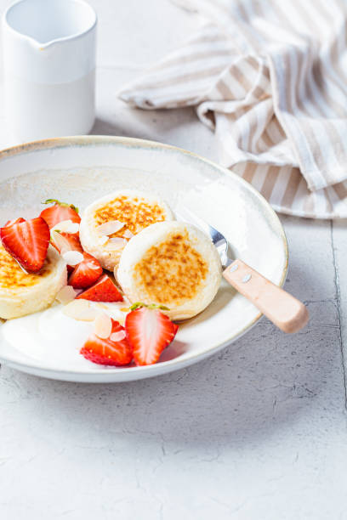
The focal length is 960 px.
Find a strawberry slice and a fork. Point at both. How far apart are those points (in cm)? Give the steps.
Strawberry slice: pixel (149, 334), depth ≈ 56.6 cm
Fork: pixel (256, 285), depth ≈ 58.5 cm
Gap in the image plane ≈ 7.1 cm
Depth gap = 58.5 − 56.6 = 1.9 cm
Straight-line distance = √(gap in the image plane² + depth gap²) = √(7.1² + 1.9²) = 7.3 cm
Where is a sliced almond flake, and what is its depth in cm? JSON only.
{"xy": [80, 310], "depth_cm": 59.8}
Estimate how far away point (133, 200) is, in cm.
66.3
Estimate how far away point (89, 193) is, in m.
0.705
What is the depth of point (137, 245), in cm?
60.7
